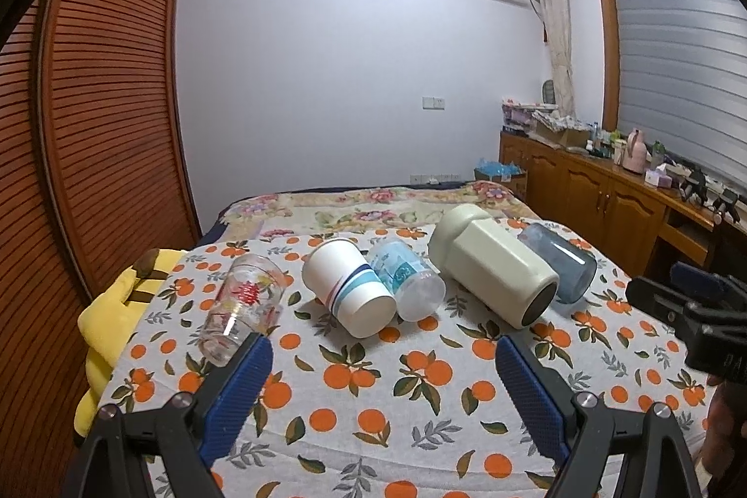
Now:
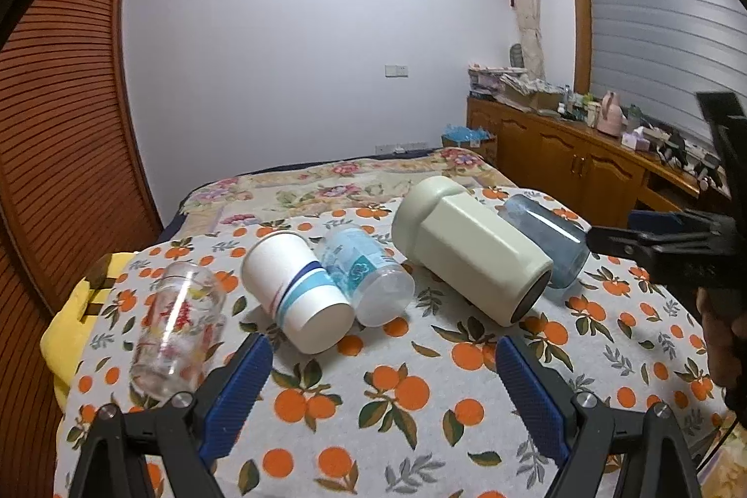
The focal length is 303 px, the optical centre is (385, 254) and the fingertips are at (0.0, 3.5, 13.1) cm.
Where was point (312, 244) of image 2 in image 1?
[361, 253]
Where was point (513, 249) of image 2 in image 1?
[525, 262]
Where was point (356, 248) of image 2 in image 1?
[400, 257]
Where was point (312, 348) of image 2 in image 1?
[359, 333]
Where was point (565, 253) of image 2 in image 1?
[573, 274]
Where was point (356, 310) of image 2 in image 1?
[397, 305]
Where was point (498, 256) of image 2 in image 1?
[513, 268]
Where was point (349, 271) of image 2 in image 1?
[394, 273]
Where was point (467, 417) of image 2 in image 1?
[481, 394]
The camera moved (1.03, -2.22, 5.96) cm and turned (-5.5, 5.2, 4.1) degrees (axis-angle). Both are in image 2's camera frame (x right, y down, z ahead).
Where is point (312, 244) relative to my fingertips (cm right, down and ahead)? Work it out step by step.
Same point in image 1: (361, 253)
Lens distortion: too large to triangulate
Depth by eye ≈ 35.0 cm
Right of the camera ≈ -8.6 cm
Down from the camera ≈ -1.1 cm
Offset = (right, down, depth) - fingertips = (-8.6, -1.1, 35.0) - (0.0, 3.5, 13.1) = (-8.6, -4.6, 21.9) cm
Is that point where the fingertips would close? no
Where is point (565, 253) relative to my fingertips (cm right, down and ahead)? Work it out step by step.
Same point in image 1: (573, 274)
Lens distortion: too large to triangulate
Depth by eye ≈ 25.5 cm
Right of the camera ≈ 17.3 cm
Down from the camera ≈ 0.0 cm
Offset = (right, down, depth) - fingertips = (17.3, 0.0, 25.5) - (0.0, 3.5, 13.1) = (17.3, -3.5, 12.4) cm
Is that point where the fingertips would close? no
